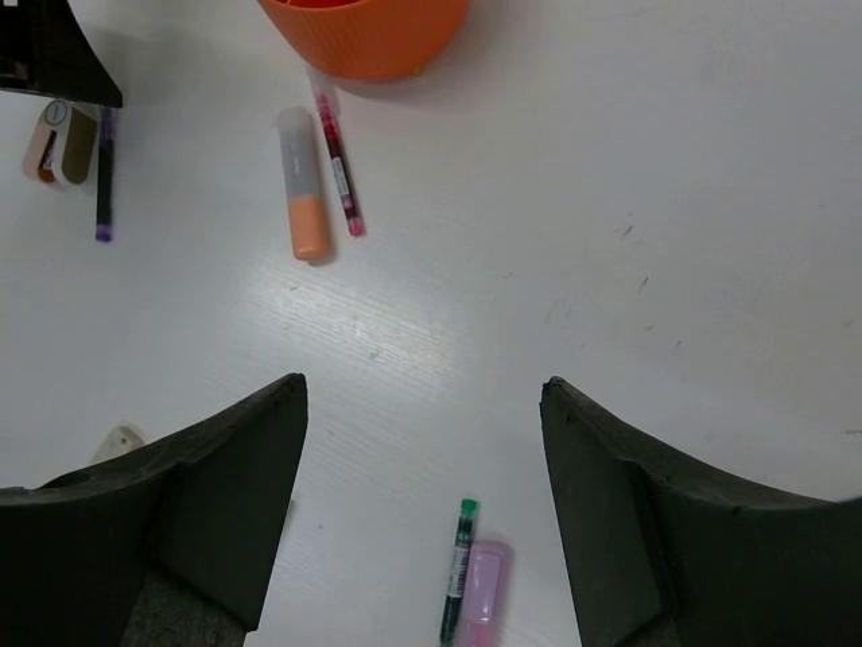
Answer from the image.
Is the robot's tool lined up with the tub at (365,27), allowing 2 centimetres of error?
No
Gripper aimed at the dark pink pen at (338,154), within 5 centimetres?
No
Straight-line distance, gripper fingertips to the green pen at (458,587) (centimetres)? Just the number.
23.1
How big is the sideways gap from the hand to the pink eraser at (484,593), and which way (centimetres)?
right by 3.1
What is the Euclidean distance from the gripper fingertips to the orange-pink marker at (303,182) (centimetres)? Just the number.
27.3
How far is the dark pink pen at (338,154) beyond where the jaws currently end, along the gripper axis (centimetres)? Just the number.
25.7
how far forward along the gripper's pointing direction is the tub at (365,27) relative to the finger tips
(Unit: centimetres) Just the number.
25.7
How far does the camera sit from the pink eraser at (484,593) (centimetres)? Just the number.
32.4
